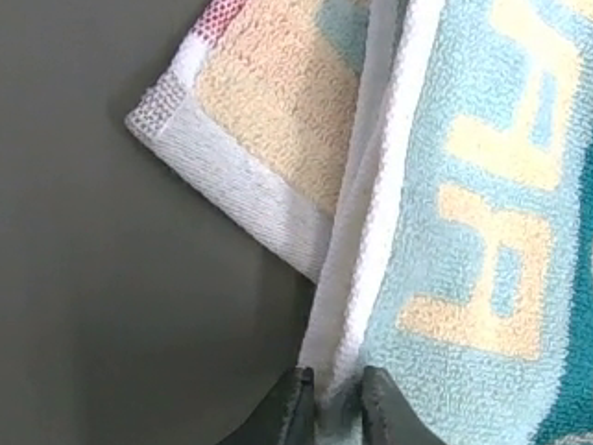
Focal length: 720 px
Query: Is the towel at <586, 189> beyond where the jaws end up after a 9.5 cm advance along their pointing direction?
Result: No
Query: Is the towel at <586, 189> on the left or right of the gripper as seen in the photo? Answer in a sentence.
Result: In this image, the towel at <586, 189> sits on the gripper's right.
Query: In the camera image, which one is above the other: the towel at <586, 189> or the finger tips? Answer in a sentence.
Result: The towel at <586, 189> appears above the finger tips in the camera image.
